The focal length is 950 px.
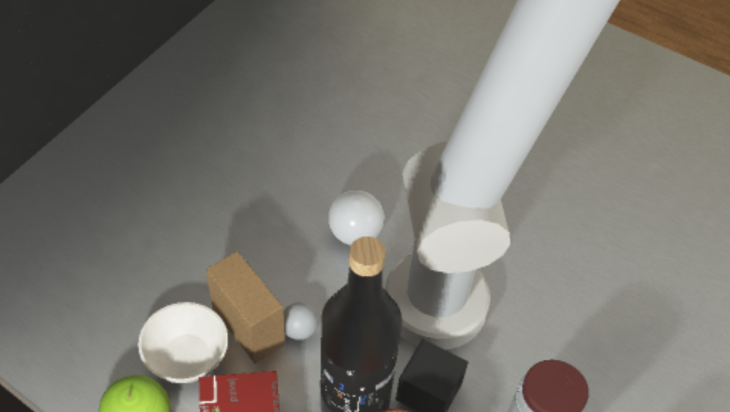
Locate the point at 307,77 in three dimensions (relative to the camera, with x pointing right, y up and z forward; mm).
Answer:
(-81, 182, 1347)

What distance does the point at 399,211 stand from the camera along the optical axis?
1.213 metres

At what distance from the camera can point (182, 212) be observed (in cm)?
119.6

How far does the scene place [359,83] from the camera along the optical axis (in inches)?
52.91

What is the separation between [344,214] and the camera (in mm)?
1132

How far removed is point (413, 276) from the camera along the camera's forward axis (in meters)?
1.057

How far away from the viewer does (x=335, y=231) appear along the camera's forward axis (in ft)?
3.762

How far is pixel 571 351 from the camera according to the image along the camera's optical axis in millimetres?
1104

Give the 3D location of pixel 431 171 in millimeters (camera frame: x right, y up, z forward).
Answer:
(64, 34, 953)

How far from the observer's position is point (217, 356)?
1.059 meters

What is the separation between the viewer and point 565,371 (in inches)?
37.78
